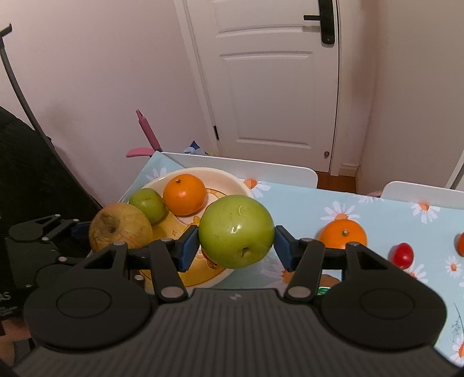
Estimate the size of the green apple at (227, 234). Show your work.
True size ~ 4.6 cm
Edge pixels: (201, 245), (271, 217)
Size in the image = sqrt((271 - 201)**2 + (245 - 217)**2) = 75 px
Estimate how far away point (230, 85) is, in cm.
117.9
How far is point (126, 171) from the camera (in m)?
0.867
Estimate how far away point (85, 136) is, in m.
0.642
